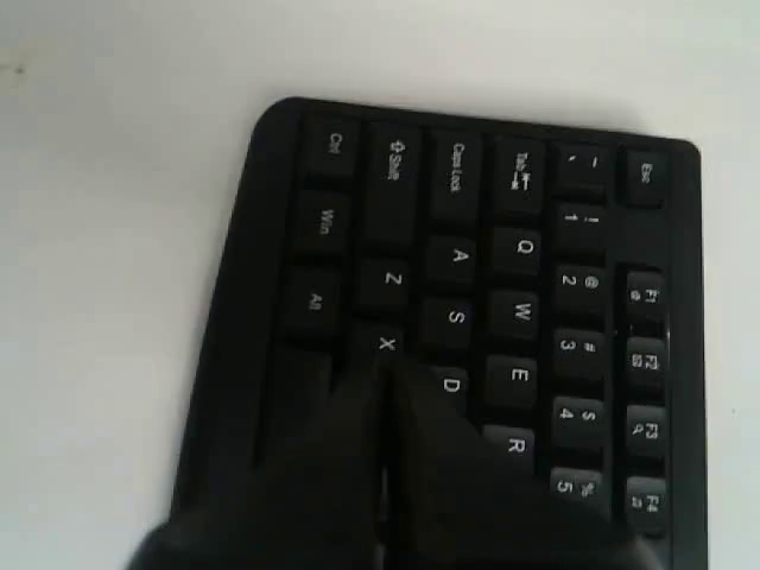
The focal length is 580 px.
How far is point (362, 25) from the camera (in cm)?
20.1
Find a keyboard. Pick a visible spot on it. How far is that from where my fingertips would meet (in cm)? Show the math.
Where the fingertips would meet: at (387, 425), depth ≈ 12.0 cm
Keyboard: at (524, 255), depth ≈ 16.9 cm
Ahead = object depth - fingertip depth = 16.9 - 12.0 = 4.9 cm
Right of the fingertips ≈ 4.0 cm
Down from the fingertips ≈ -3.5 cm
Distance = sqrt(ahead^2 + right^2 + down^2) = sqrt(4.9^2 + 4.0^2 + (-3.5)^2) = 7.2 cm
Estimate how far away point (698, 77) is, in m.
0.21
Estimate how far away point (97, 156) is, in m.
0.18
